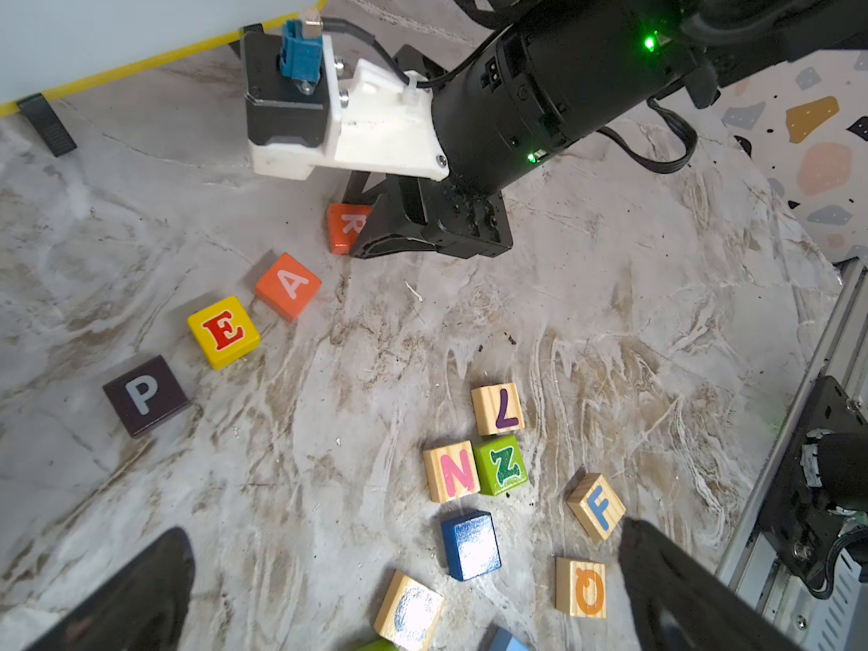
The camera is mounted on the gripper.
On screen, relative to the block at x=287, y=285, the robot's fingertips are lower.
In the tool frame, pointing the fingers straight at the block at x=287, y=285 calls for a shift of 7.6cm to the left and 2.1cm down.
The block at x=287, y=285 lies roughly 19.5cm from the fingertips.
